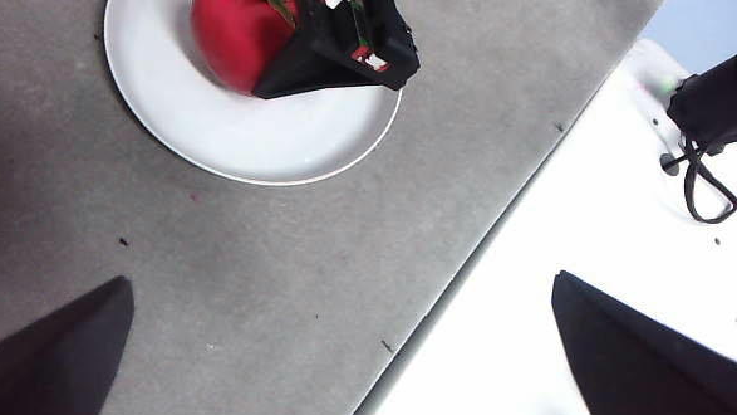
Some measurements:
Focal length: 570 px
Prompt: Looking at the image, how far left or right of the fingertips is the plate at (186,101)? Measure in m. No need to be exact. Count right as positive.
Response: -0.09

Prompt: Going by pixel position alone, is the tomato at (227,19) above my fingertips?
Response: yes

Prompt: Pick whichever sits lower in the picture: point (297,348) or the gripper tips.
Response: point (297,348)

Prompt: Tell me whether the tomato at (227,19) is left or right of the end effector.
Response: left

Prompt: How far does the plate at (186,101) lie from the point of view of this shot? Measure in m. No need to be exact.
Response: 0.34

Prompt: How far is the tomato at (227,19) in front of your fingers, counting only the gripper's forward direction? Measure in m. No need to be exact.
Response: 0.21

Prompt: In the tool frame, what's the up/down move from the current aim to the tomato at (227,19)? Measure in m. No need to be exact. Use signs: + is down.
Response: -0.03

